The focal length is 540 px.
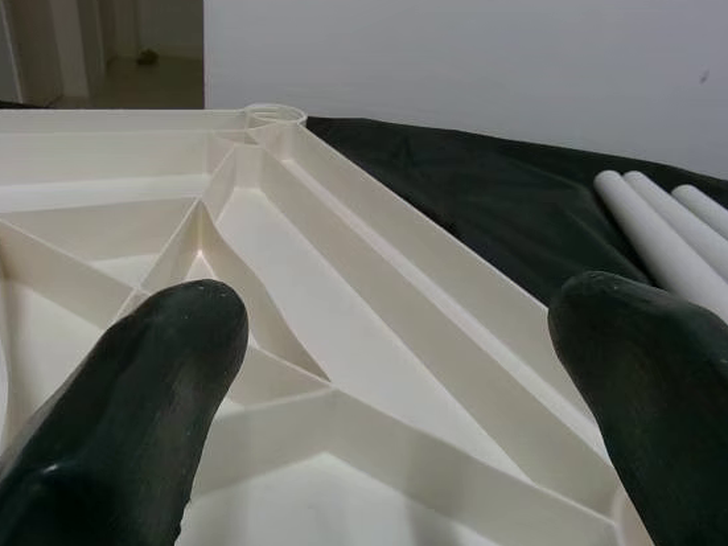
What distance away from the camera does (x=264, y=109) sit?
46.4 centimetres

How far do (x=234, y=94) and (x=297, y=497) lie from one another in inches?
17.42

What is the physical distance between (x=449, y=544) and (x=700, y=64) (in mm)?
631

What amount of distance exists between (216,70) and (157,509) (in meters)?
0.515

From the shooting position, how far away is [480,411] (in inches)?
8.82

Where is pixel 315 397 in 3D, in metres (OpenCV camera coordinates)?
(-0.017, 0.043, 0.188)

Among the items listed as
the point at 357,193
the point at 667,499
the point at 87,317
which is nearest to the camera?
the point at 667,499

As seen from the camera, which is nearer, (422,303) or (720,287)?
(422,303)

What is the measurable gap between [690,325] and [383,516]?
140mm

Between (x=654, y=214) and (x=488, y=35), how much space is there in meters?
0.239

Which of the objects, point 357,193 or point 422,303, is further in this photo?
point 357,193

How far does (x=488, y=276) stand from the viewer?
0.865ft

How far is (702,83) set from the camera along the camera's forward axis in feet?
2.016

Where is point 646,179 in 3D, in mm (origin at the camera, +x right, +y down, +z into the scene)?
(296, -98, 568)

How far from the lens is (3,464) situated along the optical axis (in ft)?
0.184

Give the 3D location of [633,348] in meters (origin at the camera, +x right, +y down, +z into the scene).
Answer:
(0.039, 0.011, 0.078)

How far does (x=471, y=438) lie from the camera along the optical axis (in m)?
0.216

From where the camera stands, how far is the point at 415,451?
0.611 feet

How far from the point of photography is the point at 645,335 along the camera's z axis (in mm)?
76

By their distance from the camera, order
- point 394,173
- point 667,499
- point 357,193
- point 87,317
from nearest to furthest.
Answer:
point 667,499, point 87,317, point 357,193, point 394,173

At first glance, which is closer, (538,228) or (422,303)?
(422,303)

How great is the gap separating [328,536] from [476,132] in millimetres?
506

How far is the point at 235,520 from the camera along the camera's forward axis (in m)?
0.173
